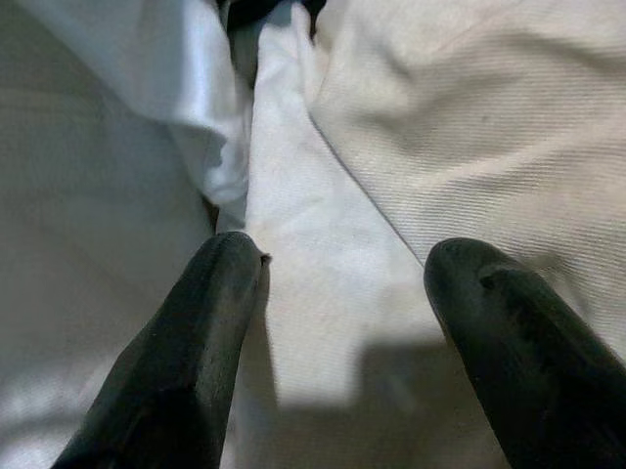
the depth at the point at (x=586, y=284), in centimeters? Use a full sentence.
From where the picture was taken, the point at (x=586, y=284) is about 8.8 cm away.
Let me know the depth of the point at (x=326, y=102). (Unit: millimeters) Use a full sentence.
From the viewpoint of this photo, the point at (x=326, y=102) is 135 mm away.
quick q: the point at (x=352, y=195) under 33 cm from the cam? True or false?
True.
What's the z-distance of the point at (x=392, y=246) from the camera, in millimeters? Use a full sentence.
Seen from the camera, the point at (x=392, y=246) lies at a depth of 120 mm.
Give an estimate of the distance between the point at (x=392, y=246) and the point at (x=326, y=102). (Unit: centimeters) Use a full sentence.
The point at (x=326, y=102) lies at a distance from the point at (x=392, y=246) of about 5.5 cm.
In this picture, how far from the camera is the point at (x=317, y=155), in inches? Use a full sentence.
The distance from the camera to the point at (x=317, y=155) is 5.7 in.
